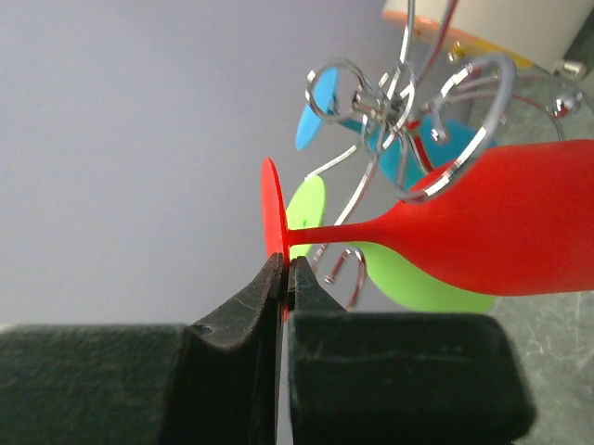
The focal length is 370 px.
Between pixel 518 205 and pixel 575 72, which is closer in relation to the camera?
pixel 518 205

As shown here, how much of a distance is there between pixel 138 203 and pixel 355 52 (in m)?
0.467

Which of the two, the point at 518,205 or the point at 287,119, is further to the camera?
the point at 287,119

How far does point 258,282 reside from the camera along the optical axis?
11.4cm

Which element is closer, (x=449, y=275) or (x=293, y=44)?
(x=449, y=275)

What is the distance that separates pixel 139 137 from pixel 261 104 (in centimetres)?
21.0

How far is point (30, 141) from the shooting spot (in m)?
0.557

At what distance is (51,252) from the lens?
1.890 feet

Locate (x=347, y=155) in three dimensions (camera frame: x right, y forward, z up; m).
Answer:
(0.080, 0.667, 0.118)

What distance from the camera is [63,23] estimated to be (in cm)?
55.7

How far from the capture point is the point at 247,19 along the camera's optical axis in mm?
621

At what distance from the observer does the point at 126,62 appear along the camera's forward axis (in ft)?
1.909

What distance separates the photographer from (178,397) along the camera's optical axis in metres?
0.031

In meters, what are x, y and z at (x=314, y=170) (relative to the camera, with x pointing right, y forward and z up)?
(0.018, 0.663, 0.090)

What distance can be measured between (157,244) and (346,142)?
1.242 ft

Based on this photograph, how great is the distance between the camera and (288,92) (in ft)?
2.112

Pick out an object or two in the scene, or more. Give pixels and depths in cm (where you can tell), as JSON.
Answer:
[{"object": "curled rack hook", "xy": [480, 141]}, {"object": "red bowl", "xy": [506, 232], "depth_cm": 16.4}]

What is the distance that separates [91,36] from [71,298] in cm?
42.0
